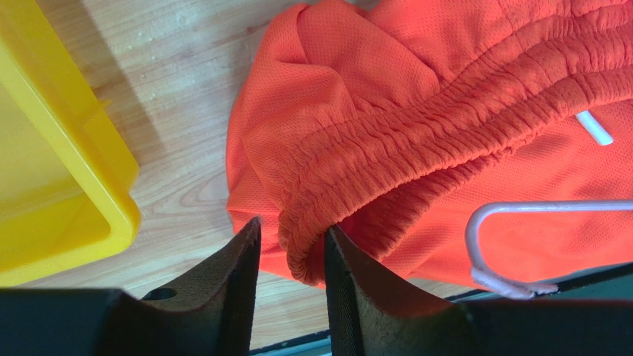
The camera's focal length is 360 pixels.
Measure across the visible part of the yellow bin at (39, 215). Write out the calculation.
Actual size ≈ 13.4 cm
Edges: (39, 9), (39, 277)
Size in pixels = 277 - 9 = 268 px
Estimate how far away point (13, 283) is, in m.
0.18
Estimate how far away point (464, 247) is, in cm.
23.6
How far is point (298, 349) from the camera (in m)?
0.33
